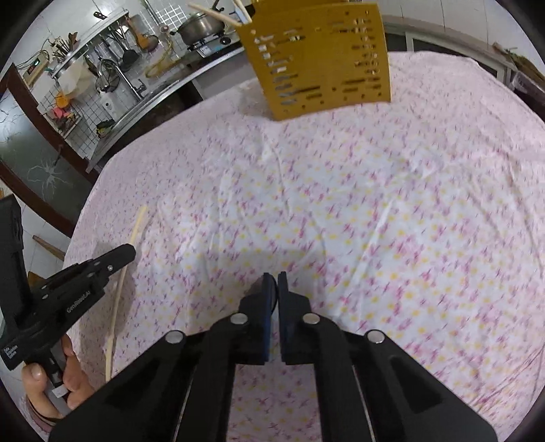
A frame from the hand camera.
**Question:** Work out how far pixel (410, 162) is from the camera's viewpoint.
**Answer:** About 14.9 centimeters

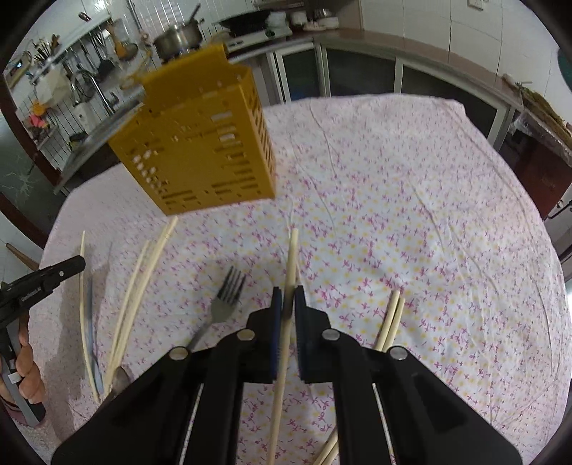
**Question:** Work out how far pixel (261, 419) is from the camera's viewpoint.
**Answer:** About 12.9 centimeters

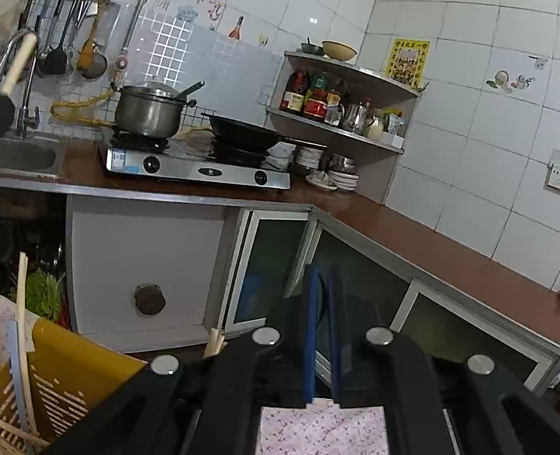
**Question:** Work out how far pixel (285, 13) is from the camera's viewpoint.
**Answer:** About 144.4 centimeters

